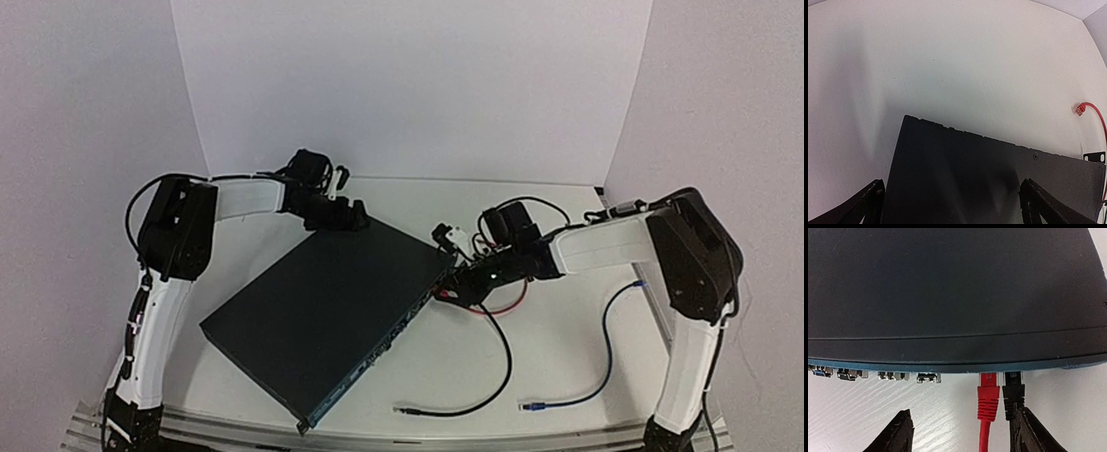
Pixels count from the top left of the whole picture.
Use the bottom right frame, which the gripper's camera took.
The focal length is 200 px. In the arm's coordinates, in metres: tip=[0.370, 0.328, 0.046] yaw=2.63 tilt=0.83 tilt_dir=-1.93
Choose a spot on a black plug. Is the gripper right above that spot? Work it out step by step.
Black plug: pixel (1012, 389)
Where the gripper would land: (973, 410)
Offset right in the picture ≈ 0.027 m
Offset up in the picture ≈ 0.015 m
Picture right, in the arm's axes = (cos(yaw), sin(yaw)) = (cos(2.63), sin(2.63)) = (-0.872, 0.490)
Picture up, in the arm's axes = (-sin(yaw), cos(yaw)) = (-0.490, -0.872)
Move = offset right * picture right + offset up * picture up = 0.027 * (-0.872, 0.490) + 0.015 * (-0.490, -0.872) = (-0.031, 0.000) m
Goal = tip + move = (0.370, 0.328) + (-0.031, 0.000) = (0.339, 0.328) m
Distance to move = sqrt((-0.031)^2 + 0.000^2) = 0.031 m
Lined up (within 0.02 m)? 0.031 >= 0.02, so no
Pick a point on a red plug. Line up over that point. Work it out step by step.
Red plug: pixel (988, 396)
Where the gripper would land: (973, 410)
Offset right in the picture ≈ 0.013 m
Offset up in the picture ≈ 0.012 m
Picture right, in the arm's axes = (cos(yaw), sin(yaw)) = (cos(2.63), sin(2.63)) = (-0.872, 0.490)
Picture up, in the arm's axes = (-sin(yaw), cos(yaw)) = (-0.490, -0.872)
Move = offset right * picture right + offset up * picture up = 0.013 * (-0.872, 0.490) + 0.012 * (-0.490, -0.872) = (-0.017, -0.004) m
Goal = tip + move = (0.370, 0.328) + (-0.017, -0.004) = (0.353, 0.324) m
Distance to move = sqrt((-0.017)^2 + (-0.004)^2) = 0.017 m
Lined up before the move (within 0.02 m)? 0.017 < 0.02, so yes
